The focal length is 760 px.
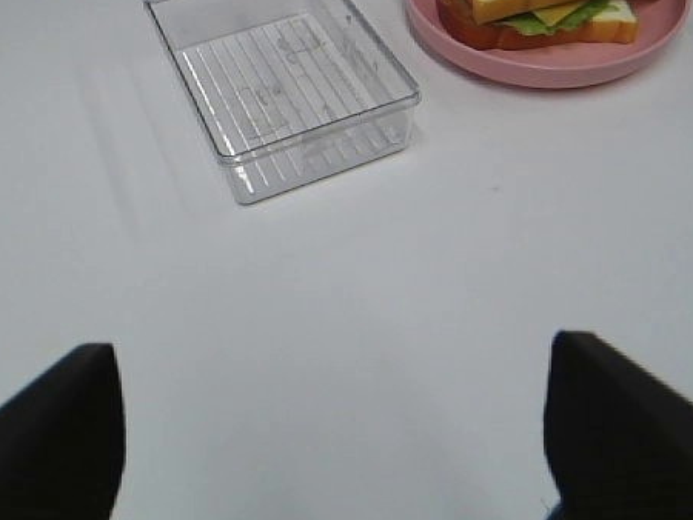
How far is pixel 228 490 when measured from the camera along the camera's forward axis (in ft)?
1.22

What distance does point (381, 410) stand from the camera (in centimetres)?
39.2

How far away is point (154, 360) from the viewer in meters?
0.41

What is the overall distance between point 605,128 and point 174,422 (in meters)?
0.33

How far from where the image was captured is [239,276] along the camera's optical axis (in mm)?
444

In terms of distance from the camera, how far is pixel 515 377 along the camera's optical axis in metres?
0.40

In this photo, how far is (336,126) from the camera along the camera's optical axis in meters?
0.45

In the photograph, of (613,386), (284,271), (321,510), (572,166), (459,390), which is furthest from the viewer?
(572,166)

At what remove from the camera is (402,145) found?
1.631 feet

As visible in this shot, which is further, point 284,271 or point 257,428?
point 284,271

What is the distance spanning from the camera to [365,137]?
0.48 m

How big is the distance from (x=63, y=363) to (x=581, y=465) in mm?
74

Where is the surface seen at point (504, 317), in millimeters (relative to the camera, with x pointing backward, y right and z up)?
(-423, 86, -31)

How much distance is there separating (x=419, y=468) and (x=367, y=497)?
0.03 m

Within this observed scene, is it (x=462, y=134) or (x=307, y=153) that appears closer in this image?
(x=307, y=153)

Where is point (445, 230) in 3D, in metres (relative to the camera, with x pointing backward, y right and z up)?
(-0.460, 0.060, 0.018)

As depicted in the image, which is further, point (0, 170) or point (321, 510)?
point (0, 170)

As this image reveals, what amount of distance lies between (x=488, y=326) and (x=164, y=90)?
0.29 meters

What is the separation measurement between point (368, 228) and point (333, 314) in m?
0.07

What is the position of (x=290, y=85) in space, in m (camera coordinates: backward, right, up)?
(-0.543, -0.041, 0.127)

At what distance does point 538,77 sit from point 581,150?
6.0 centimetres

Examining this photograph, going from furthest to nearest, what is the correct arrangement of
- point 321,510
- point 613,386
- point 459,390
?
point 459,390
point 321,510
point 613,386

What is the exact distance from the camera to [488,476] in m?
0.37
